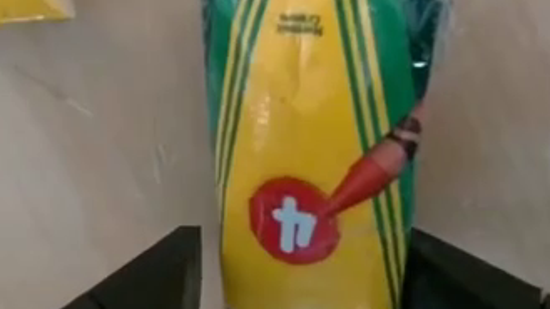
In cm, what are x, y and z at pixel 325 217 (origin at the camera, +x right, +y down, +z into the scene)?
(0.7, 0.9, 8.1)

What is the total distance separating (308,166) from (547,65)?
0.05m

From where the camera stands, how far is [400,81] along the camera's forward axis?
0.07 m

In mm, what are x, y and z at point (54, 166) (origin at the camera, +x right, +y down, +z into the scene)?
(-44, 2, 105)

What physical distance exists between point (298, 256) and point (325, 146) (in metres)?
0.02

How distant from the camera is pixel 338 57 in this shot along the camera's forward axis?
7.3 centimetres

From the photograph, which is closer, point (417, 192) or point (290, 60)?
point (290, 60)

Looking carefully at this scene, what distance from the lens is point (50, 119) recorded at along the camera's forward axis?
3.94 inches

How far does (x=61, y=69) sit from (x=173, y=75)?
0.068 feet

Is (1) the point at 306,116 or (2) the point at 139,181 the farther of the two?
(2) the point at 139,181

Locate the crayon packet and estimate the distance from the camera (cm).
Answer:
(315, 204), 8.0 cm

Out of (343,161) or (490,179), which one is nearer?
(343,161)

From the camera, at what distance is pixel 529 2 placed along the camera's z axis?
88 millimetres

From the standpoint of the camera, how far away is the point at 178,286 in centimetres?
8.1

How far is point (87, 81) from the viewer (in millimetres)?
96

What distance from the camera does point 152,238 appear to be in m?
0.11

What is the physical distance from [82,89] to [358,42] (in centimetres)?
5.3

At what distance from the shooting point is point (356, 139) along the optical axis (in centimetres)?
7.6
